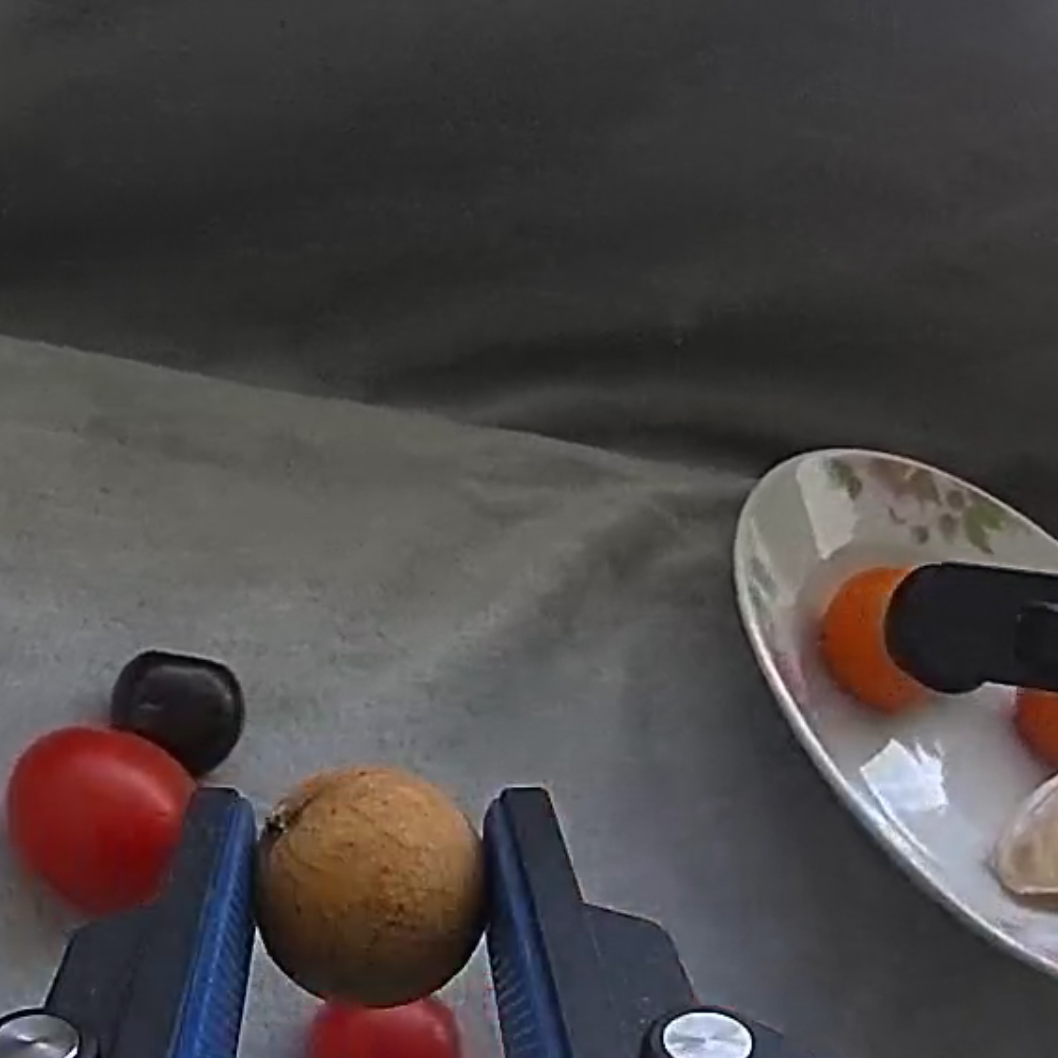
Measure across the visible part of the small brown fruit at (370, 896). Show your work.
Actual span ~ 2.5 cm
Opposite edges: (370, 767), (370, 1006)
Span in pixels = 1006 - 767 = 239 px
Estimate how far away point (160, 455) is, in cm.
27.1
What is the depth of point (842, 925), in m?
0.231
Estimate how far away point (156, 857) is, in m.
0.176
